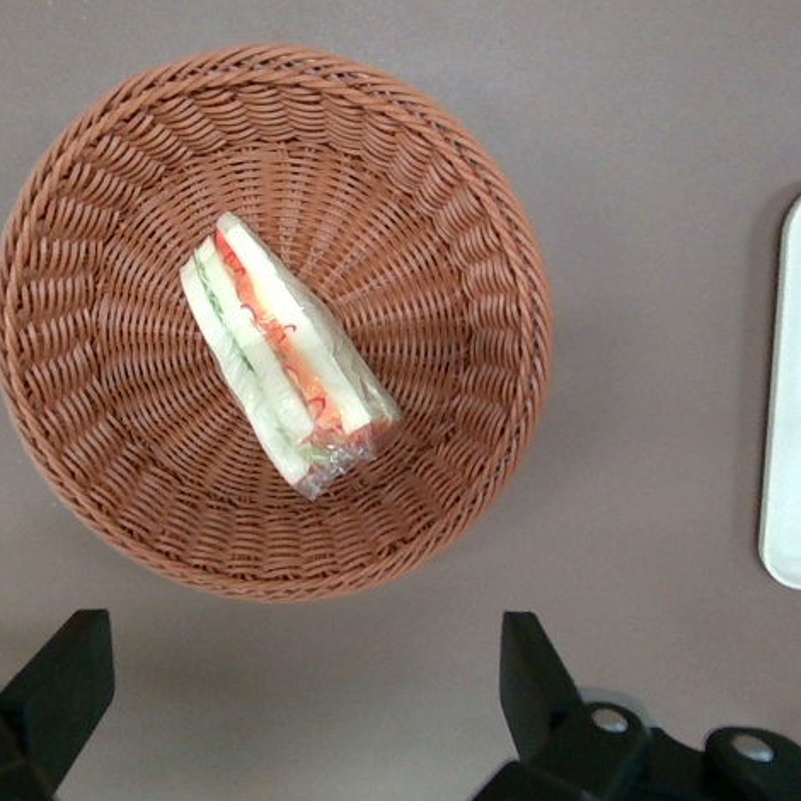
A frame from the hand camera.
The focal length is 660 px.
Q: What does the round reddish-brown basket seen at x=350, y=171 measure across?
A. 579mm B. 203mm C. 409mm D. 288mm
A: D
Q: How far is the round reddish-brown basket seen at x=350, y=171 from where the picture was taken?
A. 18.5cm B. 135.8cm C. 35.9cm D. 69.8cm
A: C
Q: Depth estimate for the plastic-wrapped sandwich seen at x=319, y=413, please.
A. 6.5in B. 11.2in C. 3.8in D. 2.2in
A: B
